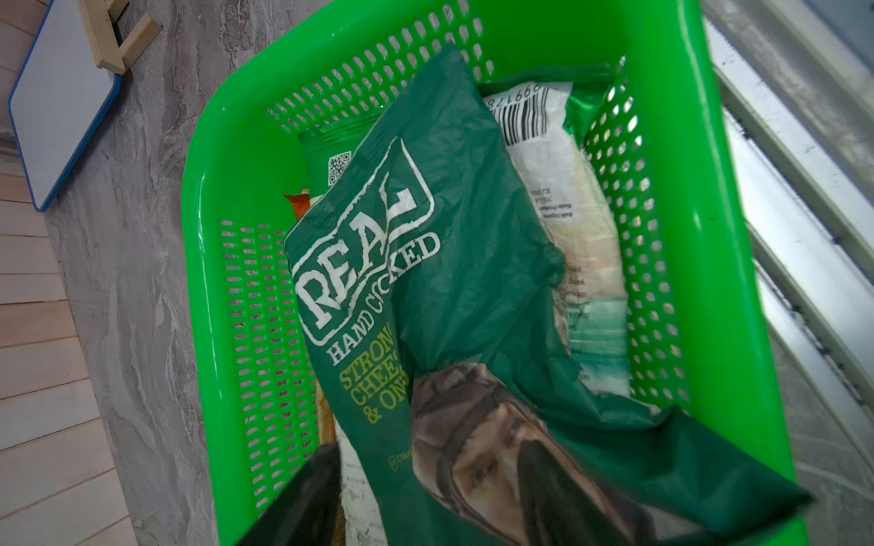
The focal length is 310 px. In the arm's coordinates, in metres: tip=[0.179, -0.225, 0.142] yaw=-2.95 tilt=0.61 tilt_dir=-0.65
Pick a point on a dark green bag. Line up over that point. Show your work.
Dark green bag: pixel (426, 264)
Going straight down, the gripper lands at: (508, 352)
Offset right in the picture ≈ -0.022 m
Offset up in the picture ≈ 0.055 m
Picture right, in the arm's axes = (cos(yaw), sin(yaw)) = (cos(-2.95), sin(-2.95)) = (-0.982, -0.190)
Picture up, in the arm's axes = (-sin(yaw), cos(yaw)) = (0.190, -0.982)
Move = offset right · picture right + offset up · picture up = -0.022 · (-0.982, -0.190) + 0.055 · (0.190, -0.982) = (0.032, -0.050) m
Goal = tip + move = (0.179, -0.225) + (0.032, -0.050) = (0.211, -0.275) m
Length of the move = √(0.032² + (-0.050)²) = 0.059 m
Lined up before the move (within 0.02 m)? 0.059 ≥ 0.02, so no
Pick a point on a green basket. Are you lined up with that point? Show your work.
Green basket: pixel (338, 69)
Going straight down, the gripper lands at: (508, 352)
Offset right in the picture ≈ -0.076 m
Offset up in the picture ≈ 0.154 m
Picture right, in the arm's axes = (cos(yaw), sin(yaw)) = (cos(-2.95), sin(-2.95)) = (-0.982, -0.190)
Picture up, in the arm's axes = (-sin(yaw), cos(yaw)) = (0.190, -0.982)
Move = offset right · picture right + offset up · picture up = -0.076 · (-0.982, -0.190) + 0.154 · (0.190, -0.982) = (0.104, -0.137) m
Goal = tip + move = (0.179, -0.225) + (0.104, -0.137) = (0.283, -0.362) m
Length of the move = √(0.104² + (-0.137)²) = 0.172 m
Lined up (within 0.02 m)? 0.172 ≥ 0.02, so no
